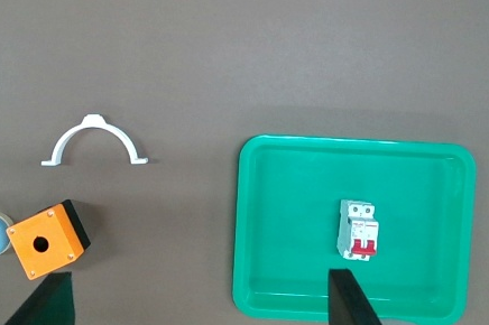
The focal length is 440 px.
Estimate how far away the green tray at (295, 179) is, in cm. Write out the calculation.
Actual size ≈ 33.1 cm
Edges: (237, 224), (470, 236)
Apparent size = √((470 − 237)² + (236 − 224)²) = 233 px
Distance from the camera = focal length × actual size ÷ apparent size = 440 × 33.1 ÷ 233 = 62.5 cm
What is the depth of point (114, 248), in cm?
64.5
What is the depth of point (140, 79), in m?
0.634
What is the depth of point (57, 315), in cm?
13.6
